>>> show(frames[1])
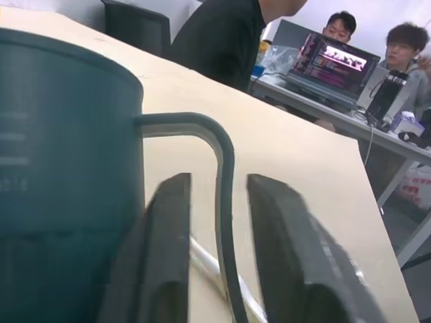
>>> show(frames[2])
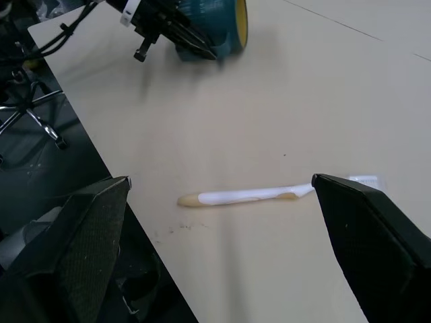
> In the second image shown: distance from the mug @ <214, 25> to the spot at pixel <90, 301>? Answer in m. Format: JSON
{"answer_m": 0.333}
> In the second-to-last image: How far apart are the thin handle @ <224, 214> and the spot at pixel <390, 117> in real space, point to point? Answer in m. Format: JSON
{"answer_m": 1.413}
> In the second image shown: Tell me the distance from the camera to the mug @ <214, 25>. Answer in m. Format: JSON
{"answer_m": 0.327}
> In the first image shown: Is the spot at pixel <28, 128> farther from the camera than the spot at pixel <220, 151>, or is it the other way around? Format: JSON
{"answer": "spot at pixel <220, 151>"}
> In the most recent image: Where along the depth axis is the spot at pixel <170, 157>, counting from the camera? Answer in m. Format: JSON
{"answer_m": 0.305}
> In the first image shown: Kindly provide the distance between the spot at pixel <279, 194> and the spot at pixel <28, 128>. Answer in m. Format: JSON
{"answer_m": 0.059}
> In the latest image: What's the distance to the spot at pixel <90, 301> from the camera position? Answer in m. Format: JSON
{"answer_m": 0.066}
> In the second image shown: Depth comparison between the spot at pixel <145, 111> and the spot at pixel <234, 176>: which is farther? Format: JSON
{"answer": "spot at pixel <145, 111>"}
